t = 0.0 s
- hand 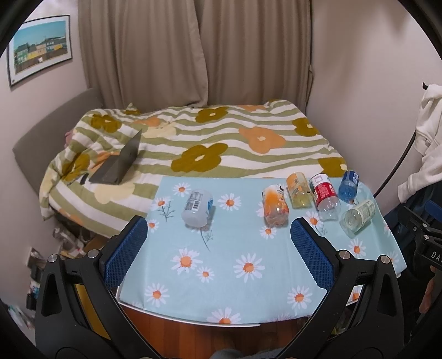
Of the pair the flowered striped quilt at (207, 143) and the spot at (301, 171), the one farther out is the flowered striped quilt at (207, 143).
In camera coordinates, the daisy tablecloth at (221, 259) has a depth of 12.9 inches.
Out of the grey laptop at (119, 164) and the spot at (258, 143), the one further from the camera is the spot at (258, 143).
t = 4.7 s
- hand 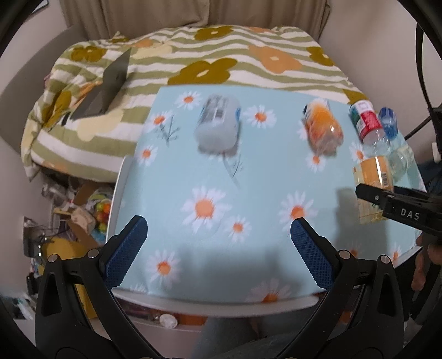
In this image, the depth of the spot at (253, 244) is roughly 8.1 inches.
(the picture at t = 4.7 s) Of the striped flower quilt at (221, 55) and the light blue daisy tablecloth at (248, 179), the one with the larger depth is the striped flower quilt.
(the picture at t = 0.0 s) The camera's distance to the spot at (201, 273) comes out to 11.9 inches.
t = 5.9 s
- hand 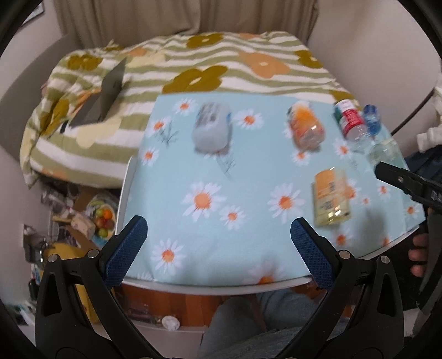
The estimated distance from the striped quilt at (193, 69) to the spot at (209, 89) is 9.4 inches.
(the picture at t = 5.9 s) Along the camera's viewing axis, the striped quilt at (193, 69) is 29.6 inches out.
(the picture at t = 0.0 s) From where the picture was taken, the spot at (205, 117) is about 50.3 inches away.
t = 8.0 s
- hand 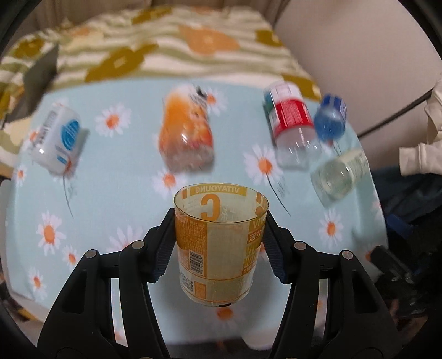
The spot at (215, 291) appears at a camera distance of 3.5 inches.
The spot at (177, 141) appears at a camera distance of 6.3 inches.
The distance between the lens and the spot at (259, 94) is 11.3 inches.
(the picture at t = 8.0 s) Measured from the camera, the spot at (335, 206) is 9.4 inches away.
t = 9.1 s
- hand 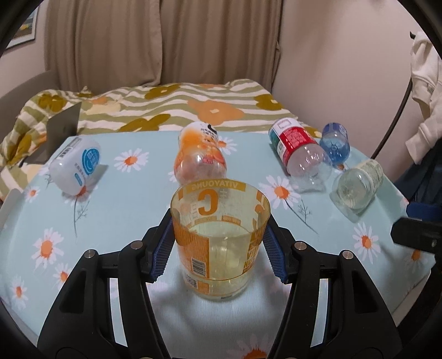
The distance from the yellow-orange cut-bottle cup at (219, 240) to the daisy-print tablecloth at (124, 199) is 6.5 inches.
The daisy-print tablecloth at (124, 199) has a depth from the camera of 7.4 inches.
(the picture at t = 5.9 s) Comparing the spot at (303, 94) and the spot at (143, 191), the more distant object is the spot at (303, 94).
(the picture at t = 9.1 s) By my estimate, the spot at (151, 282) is 2.4 inches from the camera.
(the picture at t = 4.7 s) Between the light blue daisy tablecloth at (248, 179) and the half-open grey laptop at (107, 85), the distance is 25.6 inches.
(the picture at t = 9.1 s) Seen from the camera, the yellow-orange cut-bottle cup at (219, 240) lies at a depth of 3.0 inches.
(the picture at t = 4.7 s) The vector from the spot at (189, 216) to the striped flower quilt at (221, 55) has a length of 30.3 inches.
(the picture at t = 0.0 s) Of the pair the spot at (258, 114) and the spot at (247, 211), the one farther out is the spot at (258, 114).
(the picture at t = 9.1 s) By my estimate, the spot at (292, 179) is 9.4 inches from the camera.
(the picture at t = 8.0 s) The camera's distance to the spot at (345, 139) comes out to 11.8 inches.
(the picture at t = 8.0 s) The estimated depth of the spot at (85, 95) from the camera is 8.3 inches.
